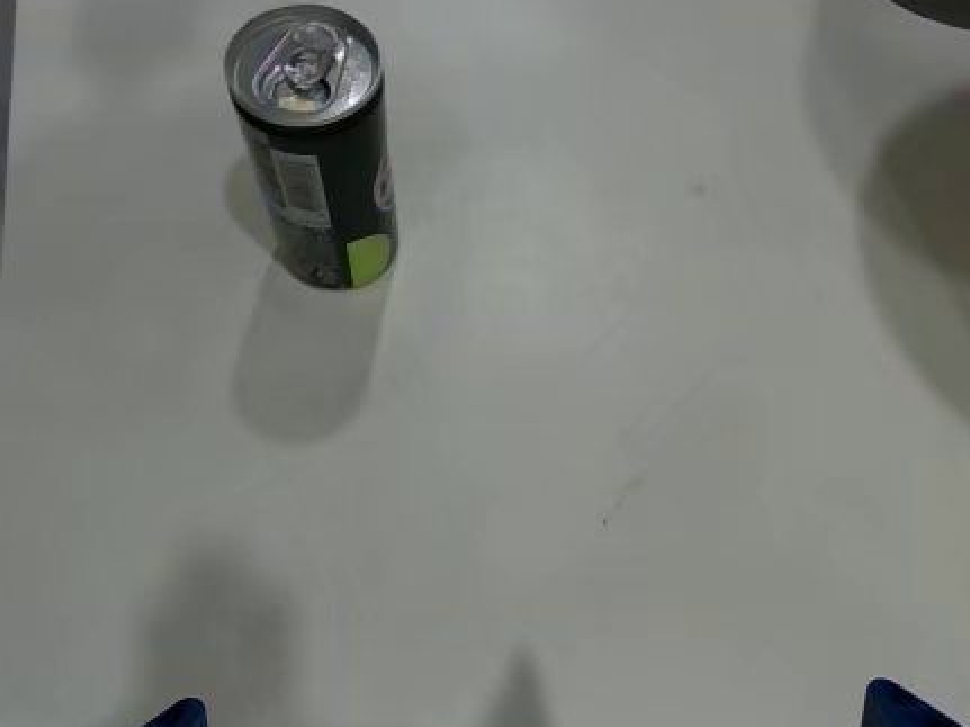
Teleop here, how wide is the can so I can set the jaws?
Roughly 4.6cm
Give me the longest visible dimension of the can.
Roughly 10.7cm
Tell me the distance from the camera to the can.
Roughly 28.5cm
